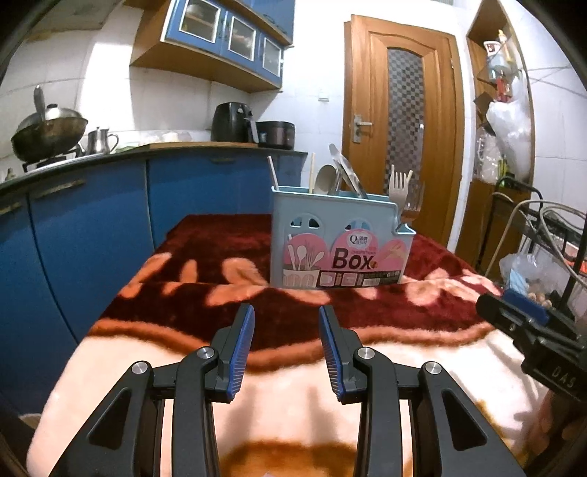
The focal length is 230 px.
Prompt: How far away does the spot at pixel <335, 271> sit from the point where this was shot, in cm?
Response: 26.6 cm

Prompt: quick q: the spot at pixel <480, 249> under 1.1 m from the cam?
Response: Yep

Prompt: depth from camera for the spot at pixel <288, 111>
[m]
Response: 1.489 m

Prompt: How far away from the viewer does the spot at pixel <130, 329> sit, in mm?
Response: 174 mm

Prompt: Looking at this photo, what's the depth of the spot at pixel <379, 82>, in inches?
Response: 40.5 in

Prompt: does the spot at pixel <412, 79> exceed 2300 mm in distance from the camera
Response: Nope

